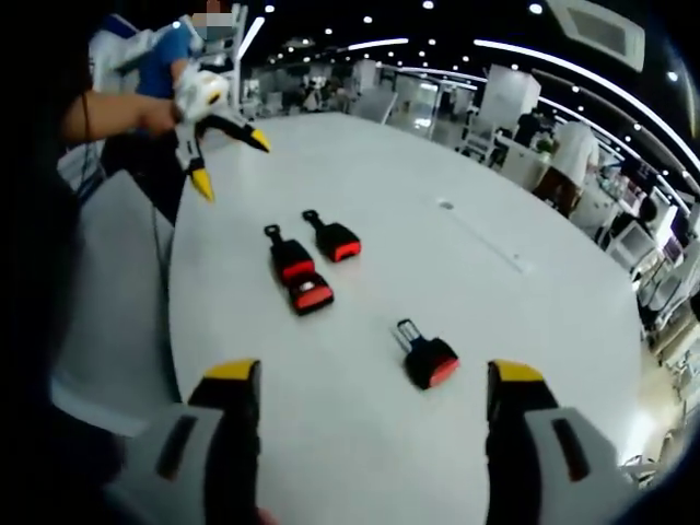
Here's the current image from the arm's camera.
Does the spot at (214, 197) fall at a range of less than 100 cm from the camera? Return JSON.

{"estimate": true}

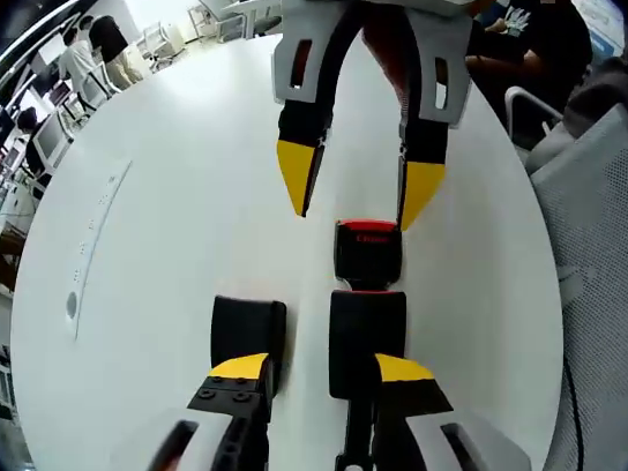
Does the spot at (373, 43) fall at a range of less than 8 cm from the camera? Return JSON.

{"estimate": false}

